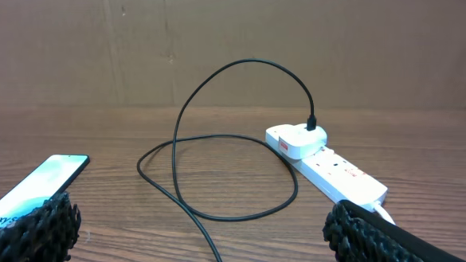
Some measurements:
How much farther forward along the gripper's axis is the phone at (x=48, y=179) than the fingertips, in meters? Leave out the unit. 0.245
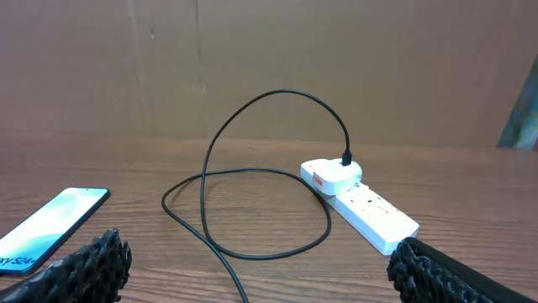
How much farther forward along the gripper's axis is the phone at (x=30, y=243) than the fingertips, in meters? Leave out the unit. 0.177
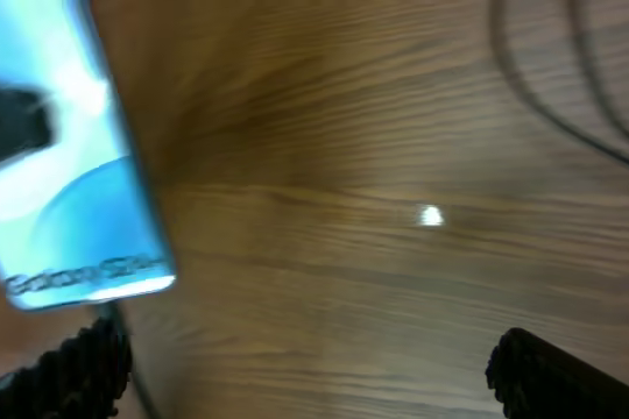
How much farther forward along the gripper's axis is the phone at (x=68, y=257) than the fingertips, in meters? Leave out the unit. 0.061
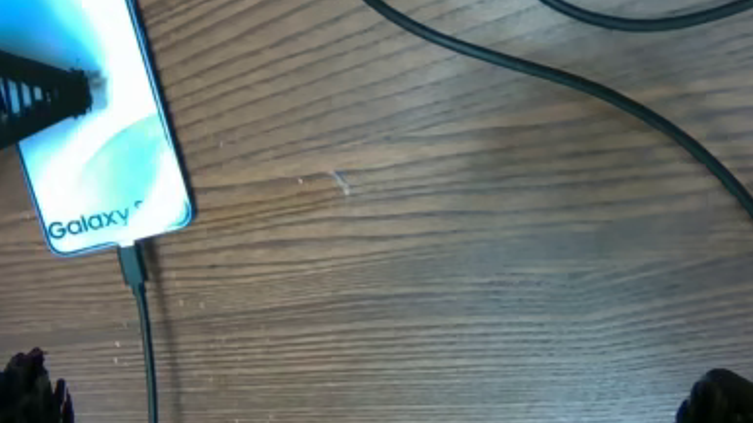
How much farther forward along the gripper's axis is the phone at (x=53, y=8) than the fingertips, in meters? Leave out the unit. 0.243
